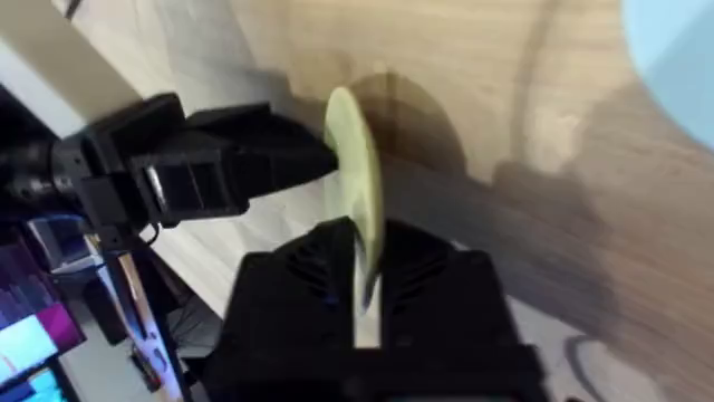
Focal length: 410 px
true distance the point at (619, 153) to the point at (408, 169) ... 3.9 inches
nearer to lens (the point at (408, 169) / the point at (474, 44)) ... the point at (474, 44)
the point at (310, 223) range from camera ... 12.1 inches
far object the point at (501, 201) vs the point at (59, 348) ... the point at (59, 348)
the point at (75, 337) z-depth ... 67.1 inches
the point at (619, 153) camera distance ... 5.7 inches
